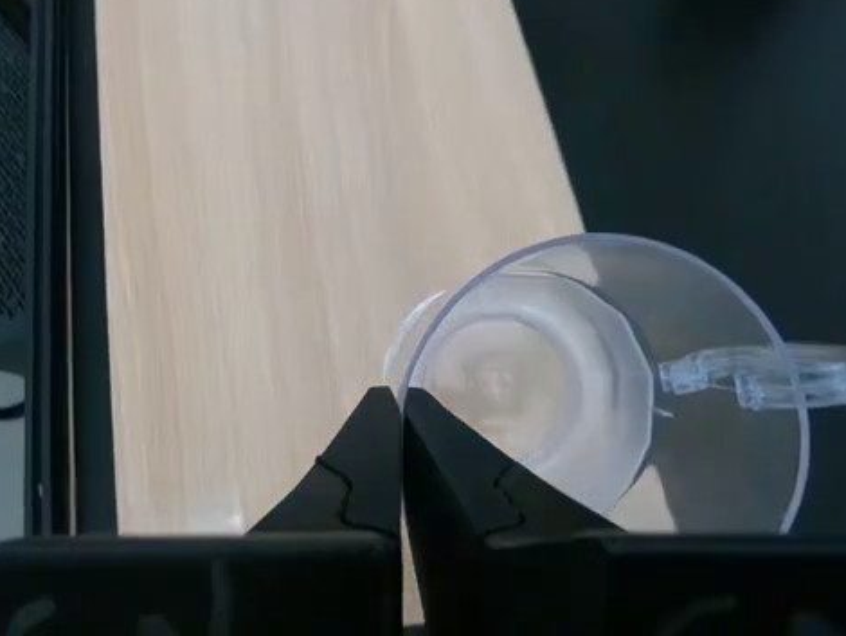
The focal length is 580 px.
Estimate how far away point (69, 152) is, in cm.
43.8
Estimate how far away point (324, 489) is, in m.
0.067
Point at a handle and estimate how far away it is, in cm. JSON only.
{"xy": [710, 372], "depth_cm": 13.6}
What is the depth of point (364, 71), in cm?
24.9
